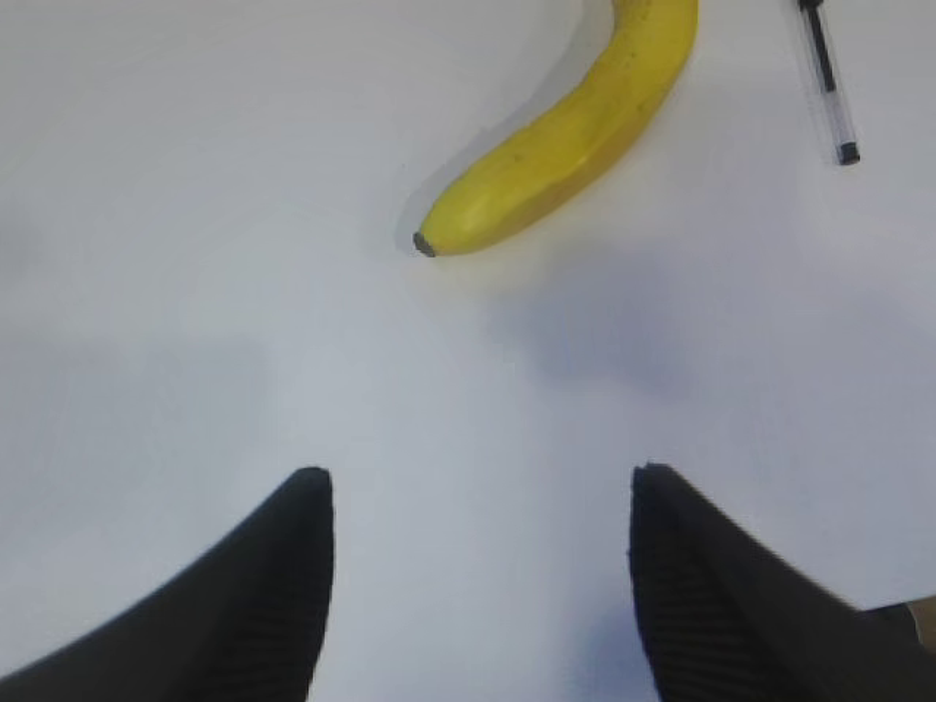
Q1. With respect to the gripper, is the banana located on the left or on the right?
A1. Right

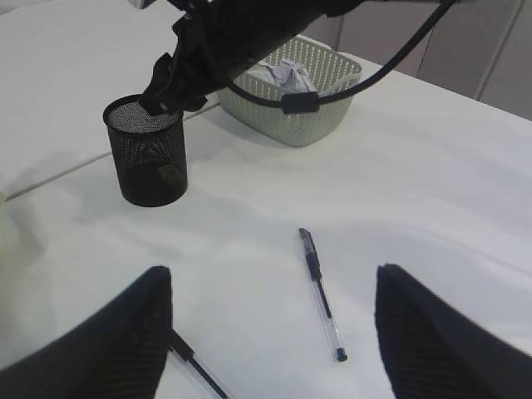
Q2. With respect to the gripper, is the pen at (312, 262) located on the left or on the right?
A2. Right

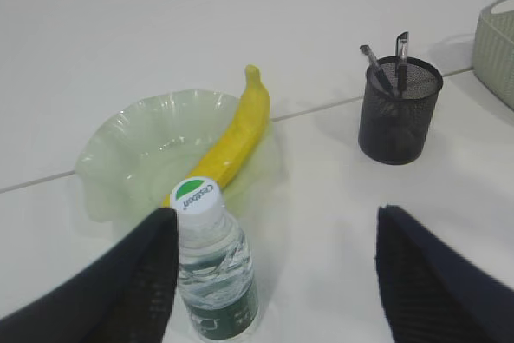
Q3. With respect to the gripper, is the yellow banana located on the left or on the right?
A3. Left

